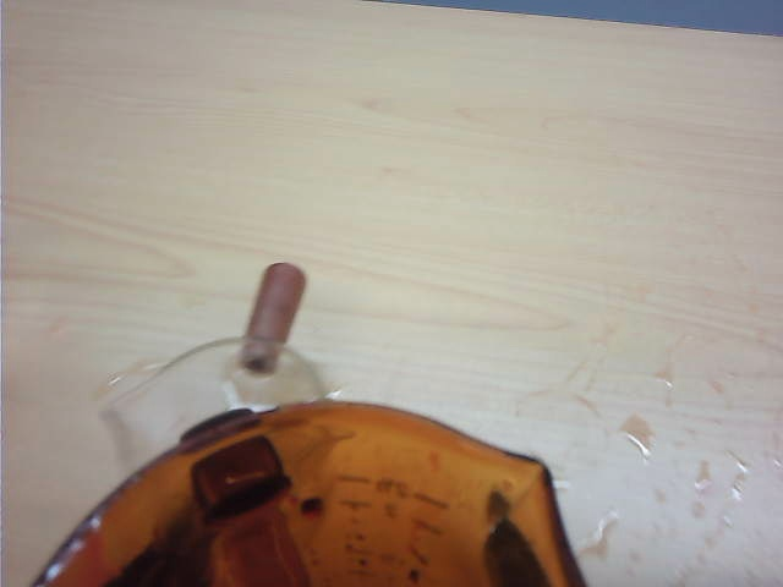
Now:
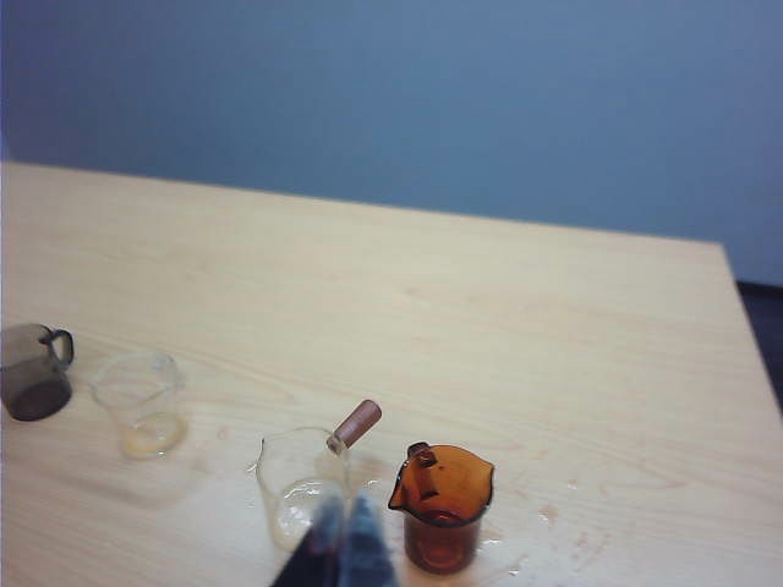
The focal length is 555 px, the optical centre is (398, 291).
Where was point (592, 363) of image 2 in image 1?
[658, 194]
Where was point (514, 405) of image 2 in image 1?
[550, 260]
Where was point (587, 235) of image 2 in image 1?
[616, 27]
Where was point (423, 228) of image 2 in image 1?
[383, 22]
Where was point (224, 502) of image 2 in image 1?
[55, 453]
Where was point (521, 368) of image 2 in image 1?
[553, 205]
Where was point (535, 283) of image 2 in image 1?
[553, 88]
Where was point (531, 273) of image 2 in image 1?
[546, 76]
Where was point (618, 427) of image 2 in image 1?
[717, 284]
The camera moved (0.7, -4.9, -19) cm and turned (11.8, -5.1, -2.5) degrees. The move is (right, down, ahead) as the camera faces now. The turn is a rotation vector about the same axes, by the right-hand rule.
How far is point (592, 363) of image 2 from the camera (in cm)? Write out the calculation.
Same point in image 1: (658, 194)
Lens distortion: small
Corrected for the turn = (658, 194) rotated by (-11.8, 5.1, 2.5) degrees = (719, 320)
Disparity in x = 719 - 592 = 127 px
Pixels from centre = 719 - 398 = 321 px
Depth = (focal length · move right - pixels from centre · move ahead) / disparity = (555 · 0.7 - 321 · (-19)) / 127 = (388.5 - (-6099)) / 127 = 6487.5 / 127 = 51.1 cm
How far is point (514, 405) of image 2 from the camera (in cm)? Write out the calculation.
Same point in image 1: (550, 260)
Lens distortion: small
Corrected for the turn = (550, 260) rotated by (-11.8, 5.1, 2.5) degrees = (605, 384)
Disparity in x = 605 - 514 = 91 px
Pixels from centre = 605 - 398 = 207 px
Depth = (focal length · move right - pixels from centre · move ahead) / disparity = (555 · 0.7 - 207 · (-19)) / 91 = (388.5 - (-3933)) / 91 = 4321.5 / 91 = 47.5 cm
